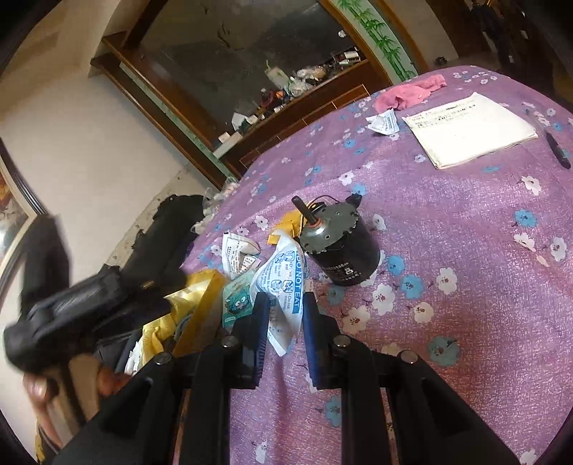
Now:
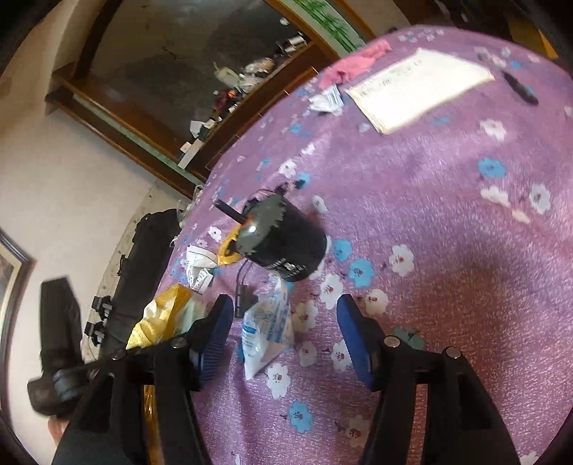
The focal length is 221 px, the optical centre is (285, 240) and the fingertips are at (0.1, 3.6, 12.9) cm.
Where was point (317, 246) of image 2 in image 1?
[373, 258]
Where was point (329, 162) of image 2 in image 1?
[386, 183]
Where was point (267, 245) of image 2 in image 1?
[338, 248]
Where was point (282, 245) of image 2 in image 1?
[347, 250]
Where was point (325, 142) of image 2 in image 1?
[383, 163]
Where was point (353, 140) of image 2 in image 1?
[410, 167]
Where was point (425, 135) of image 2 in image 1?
[477, 179]
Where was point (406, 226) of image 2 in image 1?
[454, 253]
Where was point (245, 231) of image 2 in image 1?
[312, 231]
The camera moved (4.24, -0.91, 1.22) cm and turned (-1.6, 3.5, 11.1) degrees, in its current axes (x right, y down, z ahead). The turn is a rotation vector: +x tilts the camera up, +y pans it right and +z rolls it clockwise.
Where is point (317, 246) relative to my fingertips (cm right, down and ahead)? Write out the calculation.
Same point in image 1: (373, 258)
Lens distortion: too large to triangulate
Estimated depth ≈ 17.3 cm
Right of the camera = (x − centre x) × depth ÷ focal length = (317 − 285) × 17.3 ÷ 221 = 2.5 cm
Down from the camera = (y − centre y) × depth ÷ focal length = (246 − 240) × 17.3 ÷ 221 = 0.5 cm
From the fingertips = (right, down, depth) − fingertips = (2.5, 0.5, 17.3) − (0.1, 3.6, 12.9) = (2.4, -3.1, 4.4) cm
Between the fingers? no
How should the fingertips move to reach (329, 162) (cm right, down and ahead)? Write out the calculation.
Same point in image 1: (386, 183)
Lens distortion: too large to triangulate
Estimated depth ≈ 22.8 cm
Right of the camera ≈ 4.8 cm
Down from the camera ≈ -8.5 cm
From the fingertips = (right, down, depth) − fingertips = (4.8, -8.5, 22.8) − (0.1, 3.6, 12.9) = (4.7, -12.1, 9.9) cm
Between the fingers? no
